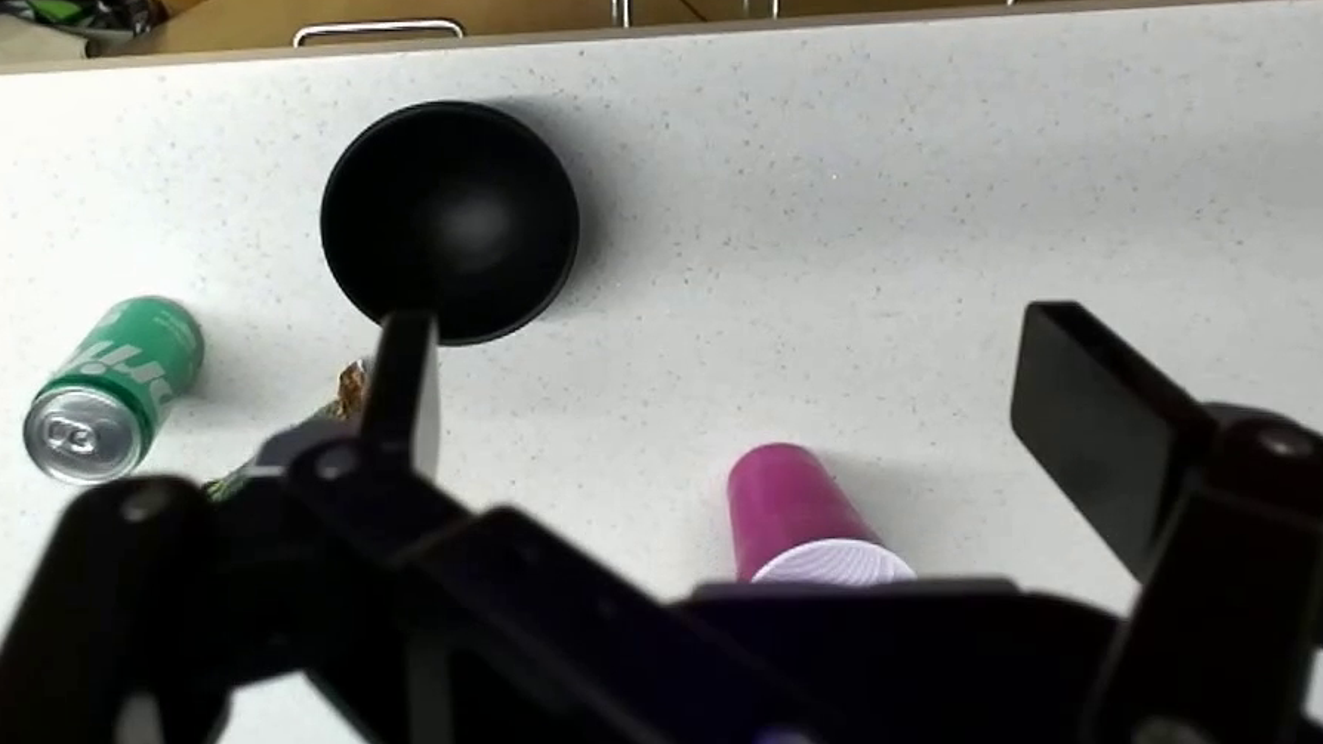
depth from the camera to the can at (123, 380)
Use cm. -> 51.2 centimeters.
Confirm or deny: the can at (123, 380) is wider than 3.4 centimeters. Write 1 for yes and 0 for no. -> 1
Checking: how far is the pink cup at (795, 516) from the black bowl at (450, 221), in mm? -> ~234 millimeters
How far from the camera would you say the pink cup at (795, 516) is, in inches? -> About 21.9 inches from the camera.
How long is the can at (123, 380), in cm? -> 10.8 centimeters.
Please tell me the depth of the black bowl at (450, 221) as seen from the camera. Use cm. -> About 56.4 centimeters.
